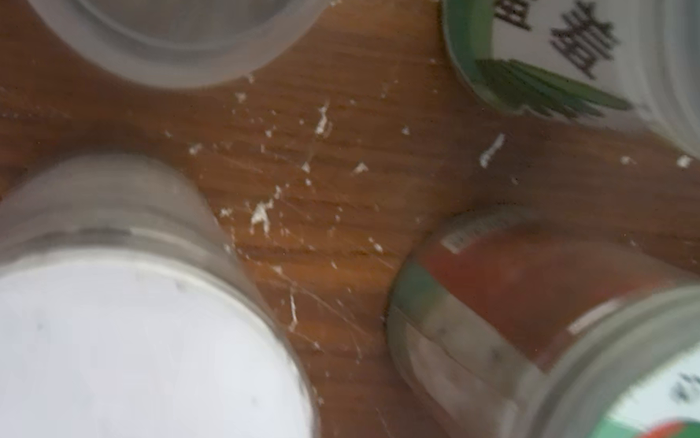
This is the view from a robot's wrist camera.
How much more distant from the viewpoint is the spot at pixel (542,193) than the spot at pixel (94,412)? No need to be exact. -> The spot at pixel (542,193) sits 151 millimetres further back.
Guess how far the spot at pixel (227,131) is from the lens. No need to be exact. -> Looks like 184 millimetres.
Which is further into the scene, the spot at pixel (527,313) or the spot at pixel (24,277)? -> It's the spot at pixel (527,313).
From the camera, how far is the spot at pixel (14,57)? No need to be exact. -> Close to 150 millimetres.
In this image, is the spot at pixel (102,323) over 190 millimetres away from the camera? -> no
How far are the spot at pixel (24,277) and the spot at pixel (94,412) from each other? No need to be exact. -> roughly 28 millimetres
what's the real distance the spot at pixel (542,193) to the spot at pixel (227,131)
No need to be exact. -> It comes to 131 millimetres.
